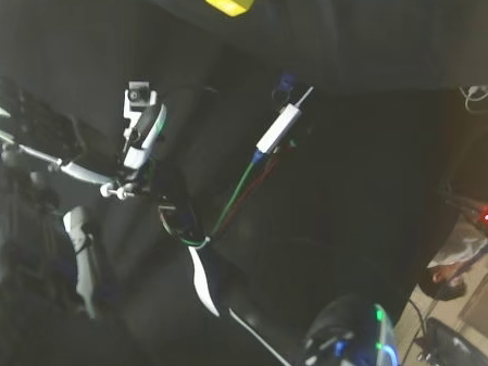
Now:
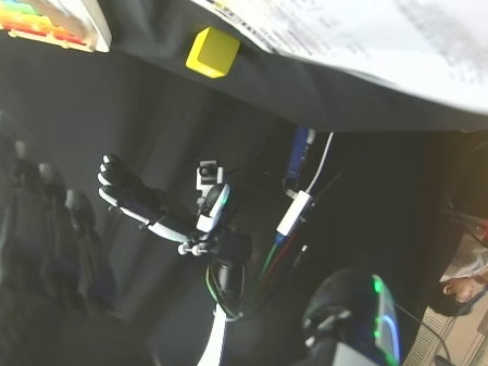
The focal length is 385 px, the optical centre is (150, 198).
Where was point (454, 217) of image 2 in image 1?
[451, 200]
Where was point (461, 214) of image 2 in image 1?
[458, 197]
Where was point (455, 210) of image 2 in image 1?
[453, 192]
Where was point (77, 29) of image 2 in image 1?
out of view
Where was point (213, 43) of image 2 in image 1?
out of view
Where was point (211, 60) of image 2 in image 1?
out of view
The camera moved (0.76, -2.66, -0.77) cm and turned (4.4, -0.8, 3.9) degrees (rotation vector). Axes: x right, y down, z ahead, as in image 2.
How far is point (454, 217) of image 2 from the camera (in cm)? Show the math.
Match in image 1: (451, 200)
Lens distortion: too large to triangulate
Depth ≈ 88.5 cm
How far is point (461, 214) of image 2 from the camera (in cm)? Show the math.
Match in image 1: (458, 197)
Lens distortion: too large to triangulate
Depth ≈ 86.4 cm
